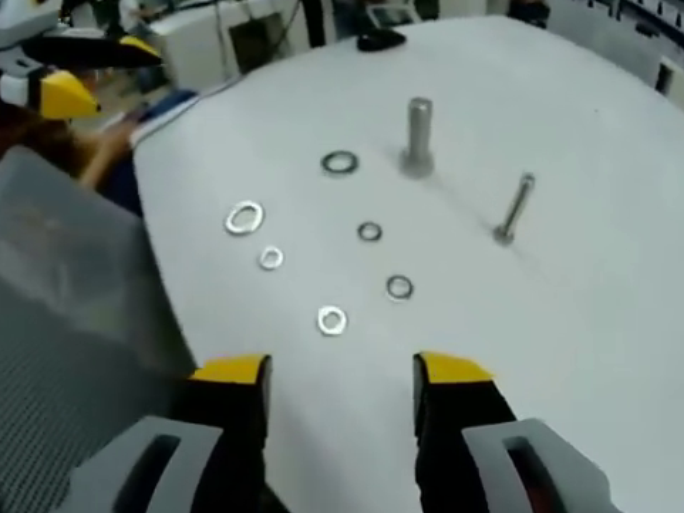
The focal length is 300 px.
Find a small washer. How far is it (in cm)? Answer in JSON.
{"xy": [337, 161], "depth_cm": 28.3}
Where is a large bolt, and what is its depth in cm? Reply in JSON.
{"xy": [415, 157], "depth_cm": 24.6}
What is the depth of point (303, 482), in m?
0.118
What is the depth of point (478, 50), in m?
0.482
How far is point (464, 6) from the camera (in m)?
2.408
